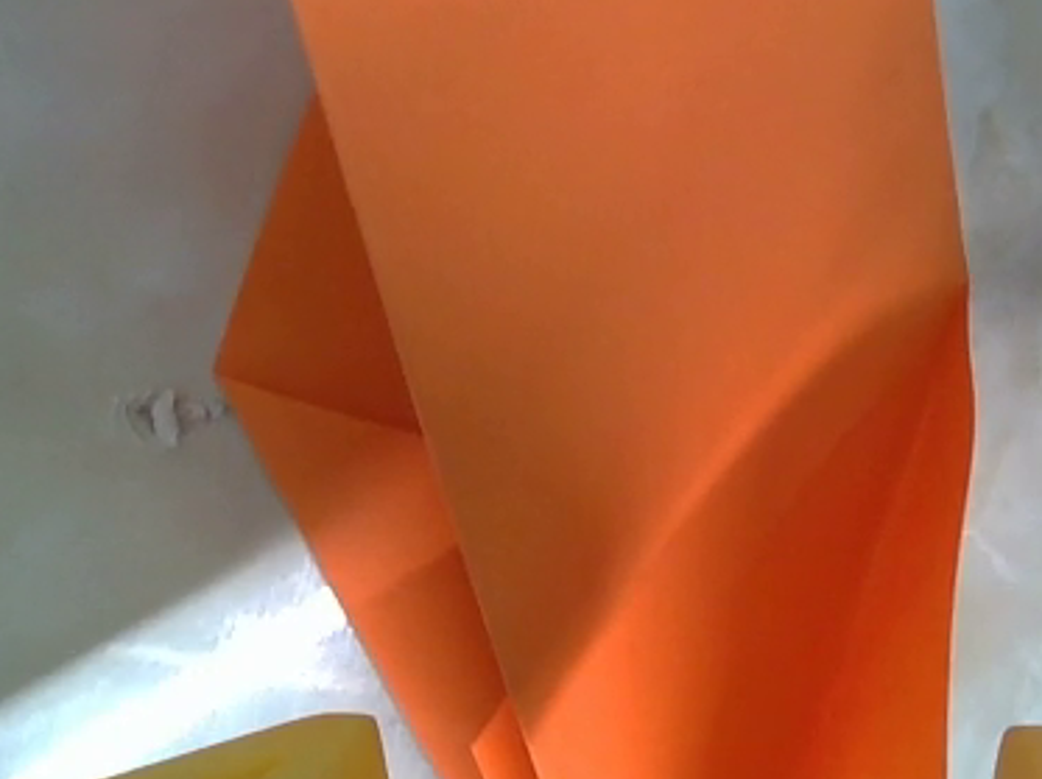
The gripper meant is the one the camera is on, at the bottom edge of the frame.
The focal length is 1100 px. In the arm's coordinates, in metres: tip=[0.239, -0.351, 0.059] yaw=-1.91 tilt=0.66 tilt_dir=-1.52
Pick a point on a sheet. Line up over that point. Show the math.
Sheet: pixel (643, 249)
Where the gripper would land: (499, 619)
Offset right in the picture ≈ 0.019 m
Offset up in the picture ≈ 0.040 m
Picture right, in the arm's axes = (cos(yaw), sin(yaw)) = (cos(-1.91), sin(-1.91)) = (-0.333, -0.943)
Picture up, in the arm's axes = (-sin(yaw), cos(yaw)) = (0.943, -0.333)
Move = offset right · picture right + offset up · picture up = 0.019 · (-0.333, -0.943) + 0.040 · (0.943, -0.333) = (0.031, -0.031) m
New position = tip + move = (0.239, -0.351) + (0.031, -0.031) = (0.270, -0.382) m
Length of the move = √(0.031² + (-0.031)²) = 0.044 m
Lined up to begin with (within 0.02 m)? 0.044 ≥ 0.02, so no
